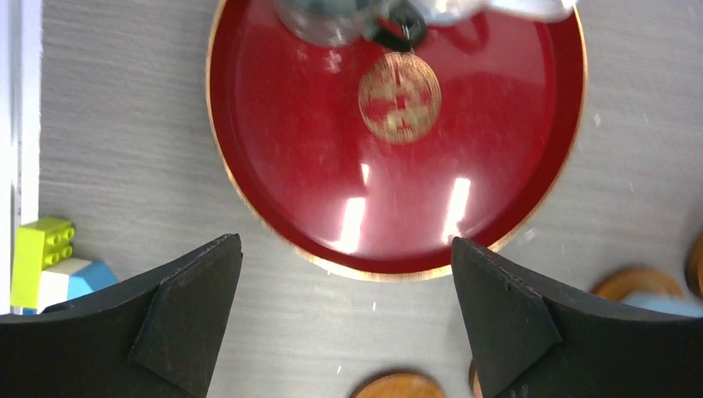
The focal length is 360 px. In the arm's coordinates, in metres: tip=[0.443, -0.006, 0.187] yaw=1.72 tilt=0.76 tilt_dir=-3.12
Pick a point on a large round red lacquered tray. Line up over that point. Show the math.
Large round red lacquered tray: at (370, 199)
Spot straight below the gripper: (325, 198)
Offset right in the image ≈ 0.039 m
Offset up in the image ≈ -0.001 m
Image right, in the arm's axes = (cos(yaw), sin(yaw)) = (cos(1.72), sin(1.72)) = (-0.149, 0.989)
Image up, in the arm's axes = (-sin(yaw), cos(yaw)) = (-0.989, -0.149)
Move = offset right × image right + offset up × image up = 0.039 × (-0.149, 0.989) + (-0.001) × (-0.989, -0.149) = (-0.005, 0.039) m
Target = tip + move = (0.443, -0.006) + (-0.005, 0.039) = (0.438, 0.033) m
Length of the move = √((-0.005)² + 0.039²) = 0.039 m
Lined up already (within 0.02 m)? 0.039 ≥ 0.02, so no
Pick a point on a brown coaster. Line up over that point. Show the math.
Brown coaster: at (633, 279)
Spot straight below the gripper: (325, 198)
Offset right in the image ≈ 0.303 m
Offset up in the image ≈ -0.083 m
Image right, in the arm's axes = (cos(yaw), sin(yaw)) = (cos(1.72), sin(1.72)) = (-0.149, 0.989)
Image up, in the arm's axes = (-sin(yaw), cos(yaw)) = (-0.989, -0.149)
Move = offset right × image right + offset up × image up = 0.303 × (-0.149, 0.989) + (-0.083) × (-0.989, -0.149) = (0.037, 0.312) m
Target = tip + move = (0.443, -0.006) + (0.037, 0.312) = (0.480, 0.306) m
Length of the move = √(0.037² + 0.312²) = 0.314 m
Lined up already (within 0.02 m)? 0.314 ≥ 0.02, so no
